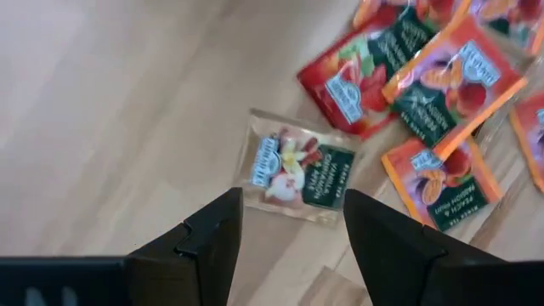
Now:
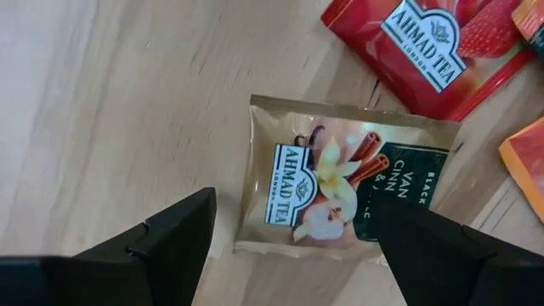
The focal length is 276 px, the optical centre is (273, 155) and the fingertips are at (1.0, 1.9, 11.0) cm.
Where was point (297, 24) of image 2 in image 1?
[284, 76]
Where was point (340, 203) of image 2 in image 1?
[294, 176]
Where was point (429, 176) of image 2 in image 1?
[345, 167]
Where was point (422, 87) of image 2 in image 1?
[341, 120]
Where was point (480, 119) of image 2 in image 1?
[373, 143]
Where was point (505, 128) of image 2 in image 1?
[385, 148]
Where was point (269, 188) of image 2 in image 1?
[254, 161]
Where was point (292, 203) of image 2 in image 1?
[266, 172]
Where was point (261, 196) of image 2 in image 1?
[249, 166]
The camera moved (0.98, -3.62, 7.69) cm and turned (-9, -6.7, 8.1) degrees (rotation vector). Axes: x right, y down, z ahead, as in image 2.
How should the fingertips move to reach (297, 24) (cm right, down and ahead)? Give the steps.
In image 1: (284, 76)
Lens distortion: small
Without the rotation = (284, 76) rotated by (9, 6.7, -8.1) degrees = (303, 22)
Parallax in x = 303 - 297 = 6 px, too small to triangulate
Depth by eye ≈ 9.1 cm
Right of the camera = (x - centre x) * depth / focal length = (297 - 273) * 9.1 / 276 = 0.8 cm
Down from the camera = (y - centre y) * depth / focal length = (24 - 155) * 9.1 / 276 = -4.3 cm
Offset = (right, down, depth) - fingertips = (0.8, -4.3, 9.1) - (1.0, 1.9, 11.0) = (-0.2, -6.2, -1.9) cm
Between the fingers? no
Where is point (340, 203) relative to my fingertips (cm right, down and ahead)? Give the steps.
In image 1: (294, 176)
Lens distortion: small
Without the rotation = (294, 176) rotated by (9, 6.7, -8.1) degrees = (327, 127)
Parallax in y = 127 - 203 = -76 px
Pixels from centre = 127 - 155 = -28 px
Depth = (focal length * move down - pixels from centre * move ahead) / parallax = (276 * (-3.62) - (-28) * 7.69) / (-76) = (-999.12 - (-215.32)) / (-76) = -783.8 / (-76) = 10.3 cm
Right of the camera = (x - centre x) * depth / focal length = (340 - 273) * 10.3 / 276 = 2.5 cm
Down from the camera = (y - centre y) * depth / focal length = (203 - 155) * 10.3 / 276 = 1.8 cm
Offset = (right, down, depth) - fingertips = (2.5, 1.8, 10.3) - (1.0, 1.9, 11.0) = (1.5, -0.1, -0.7) cm
Between the fingers? yes
